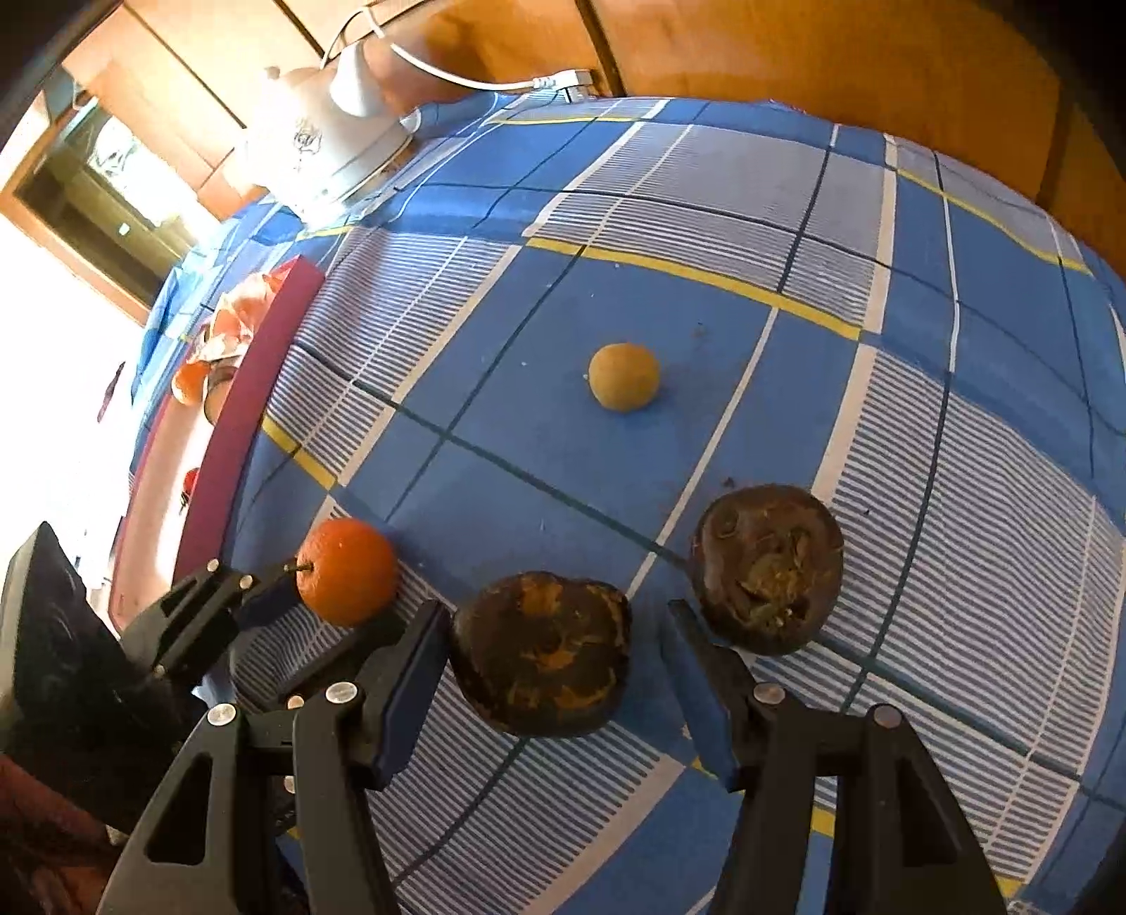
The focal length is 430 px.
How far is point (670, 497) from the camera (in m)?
0.134
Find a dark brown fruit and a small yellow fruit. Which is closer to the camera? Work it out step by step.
Dark brown fruit: at (541, 646), depth ~ 9.6 cm
Small yellow fruit: at (623, 373), depth ~ 13.6 cm
Compare the depths: 9.6 < 13.6
Answer: dark brown fruit
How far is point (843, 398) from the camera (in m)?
0.123
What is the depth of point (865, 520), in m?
0.109
